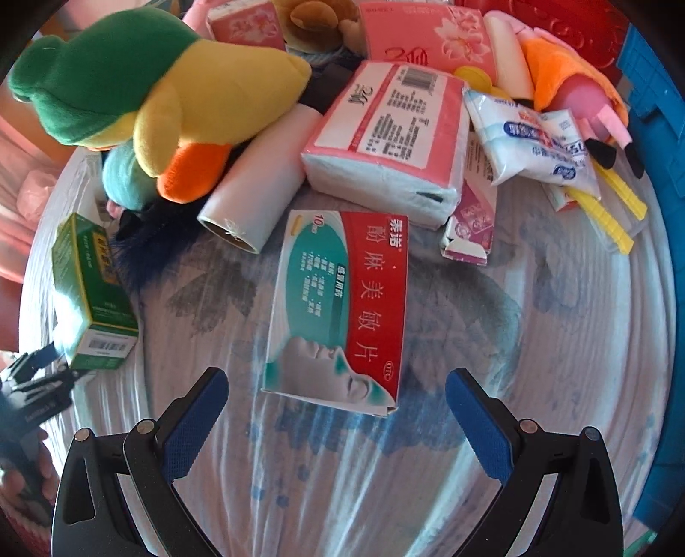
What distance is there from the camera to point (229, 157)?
135mm

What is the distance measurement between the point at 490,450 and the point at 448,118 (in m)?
0.15

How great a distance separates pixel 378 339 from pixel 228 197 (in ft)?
0.35

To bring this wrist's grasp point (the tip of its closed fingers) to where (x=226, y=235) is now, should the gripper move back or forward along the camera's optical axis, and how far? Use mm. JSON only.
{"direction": "forward", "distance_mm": 29}

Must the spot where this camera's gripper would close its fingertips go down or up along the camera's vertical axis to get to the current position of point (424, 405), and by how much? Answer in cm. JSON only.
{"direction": "down", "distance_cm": 2.4}

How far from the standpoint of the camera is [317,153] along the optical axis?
0.399ft

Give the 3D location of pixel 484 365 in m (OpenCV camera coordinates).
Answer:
(0.082, 0.041, 0.127)

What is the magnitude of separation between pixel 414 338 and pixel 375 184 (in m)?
0.08

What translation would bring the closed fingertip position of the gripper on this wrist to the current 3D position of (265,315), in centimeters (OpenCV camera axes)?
(-4.3, -2.3, 2.1)

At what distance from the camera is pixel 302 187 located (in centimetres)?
16.6

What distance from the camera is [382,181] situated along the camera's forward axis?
12.6 cm

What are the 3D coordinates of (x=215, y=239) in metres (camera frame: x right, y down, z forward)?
(-0.084, -0.037, 0.168)

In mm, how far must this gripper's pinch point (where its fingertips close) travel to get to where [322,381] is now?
13

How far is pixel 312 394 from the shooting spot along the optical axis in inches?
4.74

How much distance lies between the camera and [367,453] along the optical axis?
124 millimetres

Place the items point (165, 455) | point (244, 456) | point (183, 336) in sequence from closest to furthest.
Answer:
point (165, 455)
point (244, 456)
point (183, 336)

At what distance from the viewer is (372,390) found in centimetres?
11.7

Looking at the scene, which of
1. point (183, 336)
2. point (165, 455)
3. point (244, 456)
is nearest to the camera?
point (165, 455)

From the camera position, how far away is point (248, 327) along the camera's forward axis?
15.0 cm

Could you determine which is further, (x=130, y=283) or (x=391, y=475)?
(x=130, y=283)

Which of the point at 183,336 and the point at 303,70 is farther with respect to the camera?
the point at 183,336

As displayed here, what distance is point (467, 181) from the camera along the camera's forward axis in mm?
127

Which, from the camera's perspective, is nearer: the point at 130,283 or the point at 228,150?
the point at 228,150

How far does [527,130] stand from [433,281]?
0.358 ft

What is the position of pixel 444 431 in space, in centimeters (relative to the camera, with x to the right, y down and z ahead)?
(5.9, 7.6, 12.2)

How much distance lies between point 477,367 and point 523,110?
15.6 cm

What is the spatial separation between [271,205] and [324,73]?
0.10 meters
